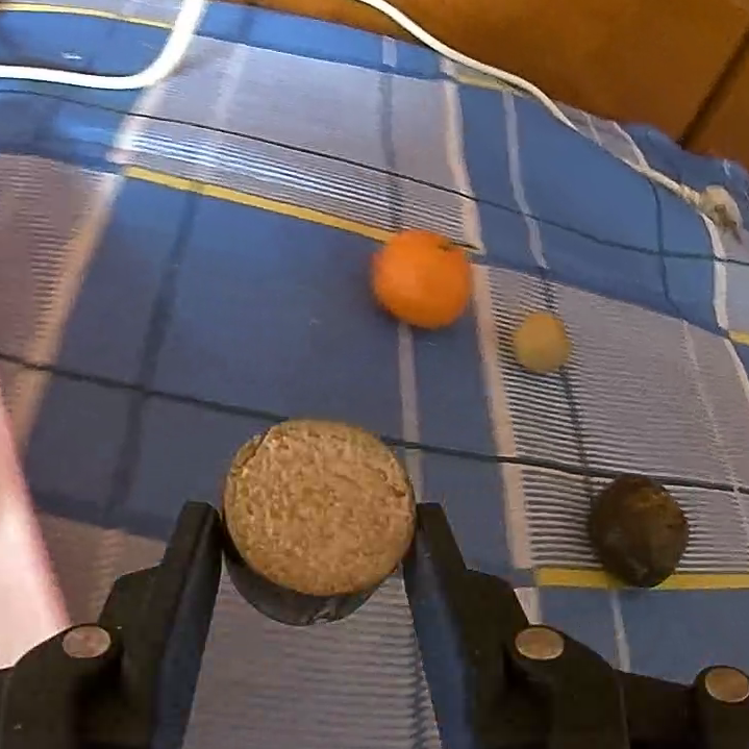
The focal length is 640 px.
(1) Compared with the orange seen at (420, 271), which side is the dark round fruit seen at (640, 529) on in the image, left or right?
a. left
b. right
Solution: b. right
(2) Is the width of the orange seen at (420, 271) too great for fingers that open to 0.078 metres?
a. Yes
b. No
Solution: b. No
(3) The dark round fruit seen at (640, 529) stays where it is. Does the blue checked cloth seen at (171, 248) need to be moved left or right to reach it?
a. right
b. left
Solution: a. right
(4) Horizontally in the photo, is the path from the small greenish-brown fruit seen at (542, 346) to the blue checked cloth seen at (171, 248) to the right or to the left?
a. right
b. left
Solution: b. left
